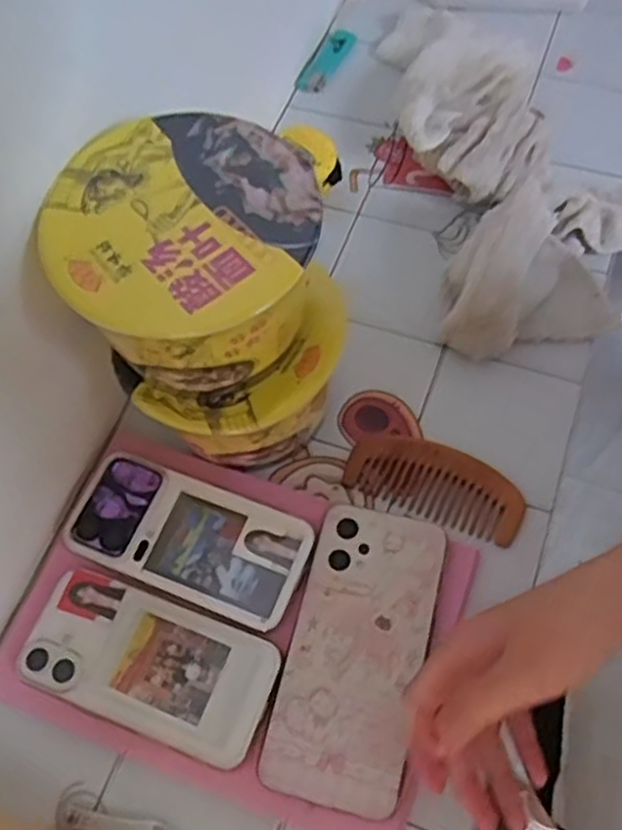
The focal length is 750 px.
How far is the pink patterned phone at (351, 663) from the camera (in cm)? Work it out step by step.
Edge pixels: (388, 513), (322, 806)
Real size across the view ≈ 17.0 cm
Size in pixels = √((388 − 322)² + (806 − 513)²) = 300 px
Distance = focal length × real size ÷ size in pixels = 750 × 17.0 ÷ 300 = 42.5 cm
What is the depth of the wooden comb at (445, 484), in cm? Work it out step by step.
Edge pixels: (351, 450), (525, 514)
Real size across the view ≈ 12.0 cm
Size in pixels = √((525 − 351)² + (514 − 450)²) = 185 px
Distance = focal length × real size ÷ size in pixels = 750 × 12.0 ÷ 185 = 48.6 cm
